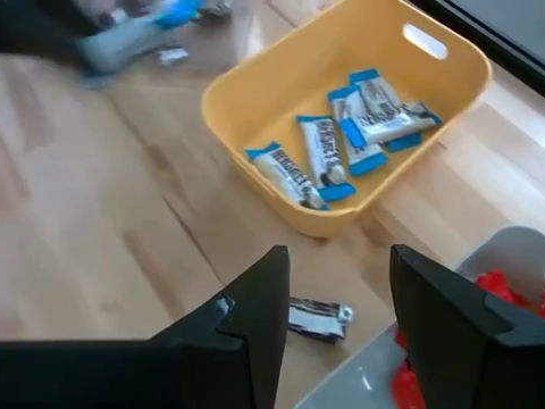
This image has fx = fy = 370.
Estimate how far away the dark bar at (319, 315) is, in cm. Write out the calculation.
Physical span ≈ 2.6 cm
Edges: (316, 339), (322, 302)
Apparent span = √((322 − 316)² + (339 − 302)²) = 37 px
Depth = focal length × physical span / apparent span = 370 × 2.6 / 37 = 26.0 cm
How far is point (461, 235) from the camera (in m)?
0.307
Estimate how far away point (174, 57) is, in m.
0.380
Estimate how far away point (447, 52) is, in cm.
31.1
